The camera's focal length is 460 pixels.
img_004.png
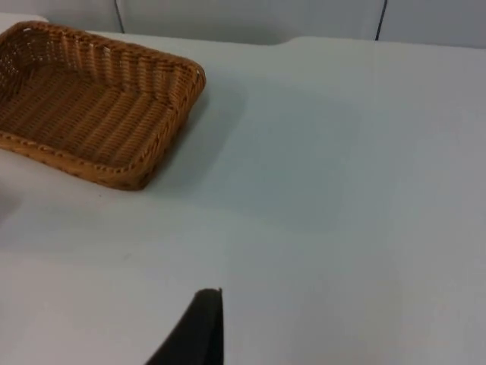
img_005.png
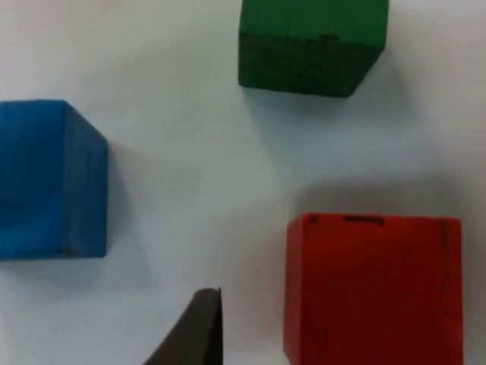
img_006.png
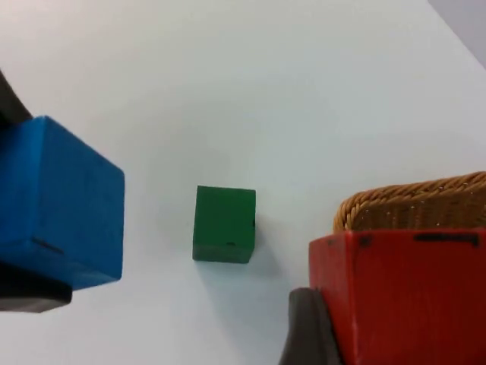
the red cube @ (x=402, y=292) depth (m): 0.084
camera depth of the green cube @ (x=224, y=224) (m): 0.362
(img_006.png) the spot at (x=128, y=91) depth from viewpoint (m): 0.466
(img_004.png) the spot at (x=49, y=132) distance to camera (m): 0.584
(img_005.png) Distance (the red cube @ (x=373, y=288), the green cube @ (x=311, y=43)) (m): 0.081
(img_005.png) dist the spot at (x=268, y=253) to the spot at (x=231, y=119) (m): 0.058
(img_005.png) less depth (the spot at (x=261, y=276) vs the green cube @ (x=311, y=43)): green cube @ (x=311, y=43)
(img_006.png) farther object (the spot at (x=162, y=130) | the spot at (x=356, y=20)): spot at (x=356, y=20)
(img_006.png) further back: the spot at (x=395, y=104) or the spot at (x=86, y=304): spot at (x=395, y=104)
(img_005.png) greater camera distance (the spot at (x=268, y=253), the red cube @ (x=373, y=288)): spot at (x=268, y=253)
